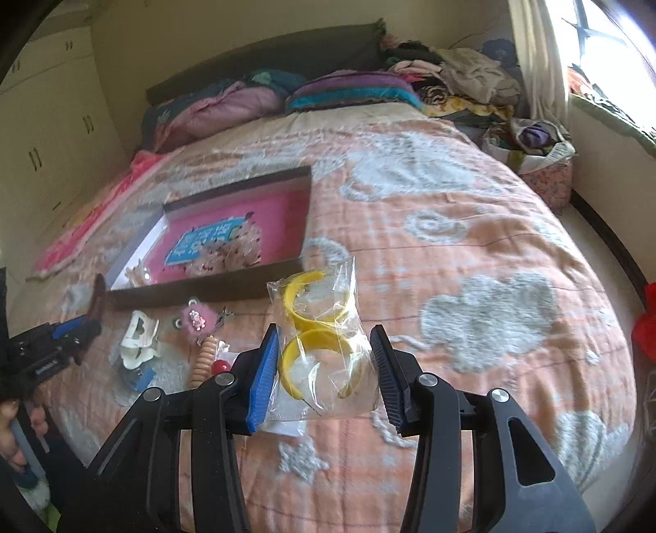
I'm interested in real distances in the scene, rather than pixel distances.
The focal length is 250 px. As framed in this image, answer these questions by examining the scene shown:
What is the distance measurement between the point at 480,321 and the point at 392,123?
60.6cm

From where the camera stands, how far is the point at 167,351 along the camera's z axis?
210 millimetres

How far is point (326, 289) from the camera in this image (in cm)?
13.7

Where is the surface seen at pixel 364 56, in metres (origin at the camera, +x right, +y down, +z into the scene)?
(0.288, -1.599, 1.383)

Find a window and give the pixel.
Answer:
[607, 49]

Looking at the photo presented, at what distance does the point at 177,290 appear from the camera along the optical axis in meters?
0.226

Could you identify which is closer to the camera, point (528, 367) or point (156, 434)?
point (156, 434)

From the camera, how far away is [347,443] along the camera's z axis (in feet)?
0.449

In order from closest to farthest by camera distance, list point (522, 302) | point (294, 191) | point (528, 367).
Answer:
point (528, 367)
point (522, 302)
point (294, 191)

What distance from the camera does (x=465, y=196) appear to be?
300 millimetres

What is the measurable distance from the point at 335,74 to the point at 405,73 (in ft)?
1.584

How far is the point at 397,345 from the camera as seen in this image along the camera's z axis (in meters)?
0.183

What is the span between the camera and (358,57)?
1389 millimetres

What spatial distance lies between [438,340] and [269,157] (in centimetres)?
55.6

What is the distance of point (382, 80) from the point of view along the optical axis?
3.010 ft

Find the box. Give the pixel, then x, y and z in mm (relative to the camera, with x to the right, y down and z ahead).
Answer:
[213, 289], at (-109, 20, 227)

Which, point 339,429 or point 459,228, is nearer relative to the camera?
point 339,429

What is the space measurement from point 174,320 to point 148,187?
719 mm

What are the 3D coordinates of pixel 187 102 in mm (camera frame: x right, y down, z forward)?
(-769, -923, 1012)

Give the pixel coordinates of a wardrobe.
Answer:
(49, 135)
